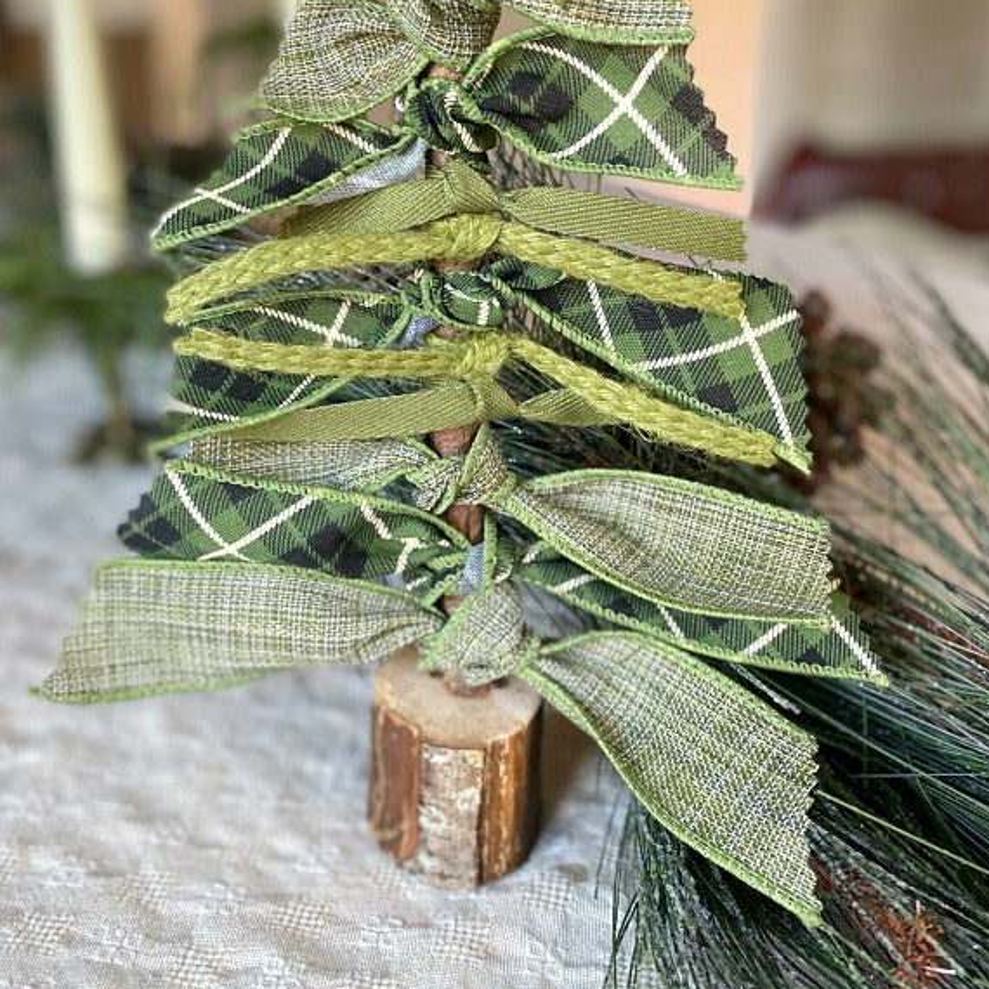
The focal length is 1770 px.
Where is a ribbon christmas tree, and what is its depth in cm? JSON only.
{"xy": [478, 346], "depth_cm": 43.3}
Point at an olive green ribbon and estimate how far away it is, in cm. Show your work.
Position in the image: (589, 677)
Edges: (96, 587), (811, 774)
Size in the image = √((811 - 96)² + (774 - 587)²) = 739 px
True size ≈ 19.2 cm
Distance = focal length · true size / size in the image = 1770 · 19.2 / 739 = 46.0 cm
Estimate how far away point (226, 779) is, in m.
0.50
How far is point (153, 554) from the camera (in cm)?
46.3
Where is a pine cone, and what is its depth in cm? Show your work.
Position in the image: (837, 387)
Edges: (825, 295), (842, 467)
Size in the image = √((842 - 825)² + (467 - 295)²) = 173 px
True size ≈ 5.3 cm
Distance = focal length · true size / size in the image = 1770 · 5.3 / 173 = 54.2 cm
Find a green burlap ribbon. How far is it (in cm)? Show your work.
Position in the image: (583, 675)
Edges: (125, 537), (875, 675)
Size in the image = √((875 - 125)² + (675 - 537)²) = 763 px
True size ≈ 19.6 cm
Distance = focal length · true size / size in the image = 1770 · 19.6 / 763 = 45.5 cm
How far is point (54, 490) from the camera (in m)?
0.68
